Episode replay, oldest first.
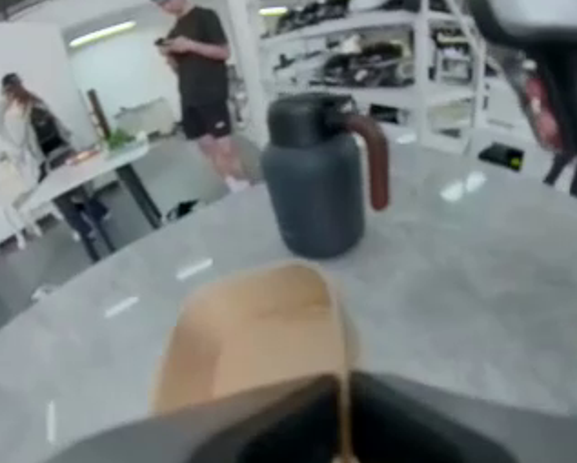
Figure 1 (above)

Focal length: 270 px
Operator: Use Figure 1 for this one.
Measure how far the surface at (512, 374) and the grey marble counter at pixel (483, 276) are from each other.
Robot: ~14.0 cm
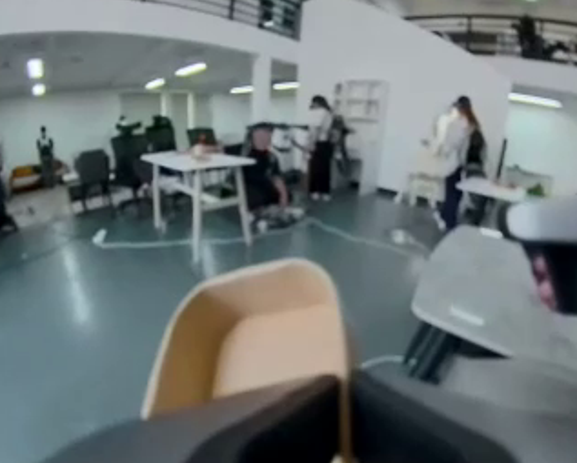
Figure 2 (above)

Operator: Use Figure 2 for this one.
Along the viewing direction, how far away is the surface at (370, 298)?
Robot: ~162.2 cm
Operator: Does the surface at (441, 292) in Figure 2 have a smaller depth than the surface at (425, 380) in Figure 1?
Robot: Nope
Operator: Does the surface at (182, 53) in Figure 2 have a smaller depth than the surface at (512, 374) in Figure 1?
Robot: Nope
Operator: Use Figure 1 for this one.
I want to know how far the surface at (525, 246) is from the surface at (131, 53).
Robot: ~631.6 cm
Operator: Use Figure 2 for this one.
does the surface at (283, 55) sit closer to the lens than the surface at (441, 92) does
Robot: Nope
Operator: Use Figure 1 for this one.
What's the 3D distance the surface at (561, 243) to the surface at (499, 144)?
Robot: ~195.7 cm
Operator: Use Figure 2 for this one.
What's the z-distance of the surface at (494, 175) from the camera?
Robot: ~319.3 cm
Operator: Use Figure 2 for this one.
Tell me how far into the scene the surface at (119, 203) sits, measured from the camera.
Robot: ~343.1 cm
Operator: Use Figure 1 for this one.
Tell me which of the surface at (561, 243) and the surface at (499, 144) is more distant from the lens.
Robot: The surface at (499, 144)
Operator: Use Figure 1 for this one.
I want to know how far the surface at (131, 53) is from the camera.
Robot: ~447.3 cm
